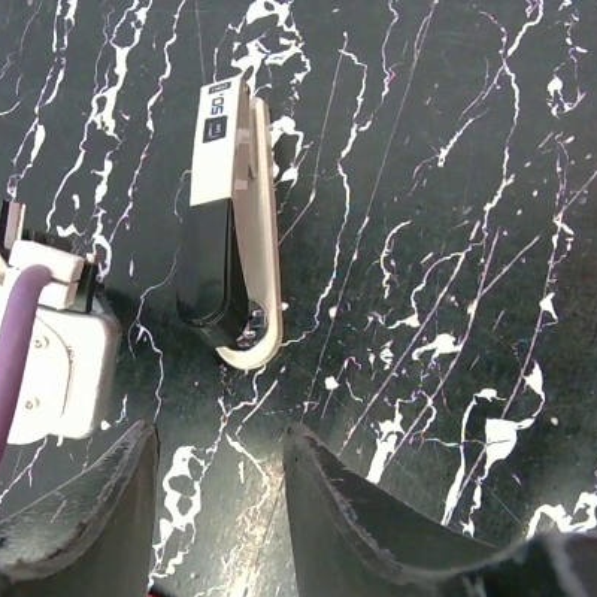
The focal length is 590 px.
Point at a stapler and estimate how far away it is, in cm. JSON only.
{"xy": [229, 275], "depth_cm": 26.0}
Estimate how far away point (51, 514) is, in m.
0.089
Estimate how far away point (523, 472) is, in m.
0.250
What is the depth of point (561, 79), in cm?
26.9
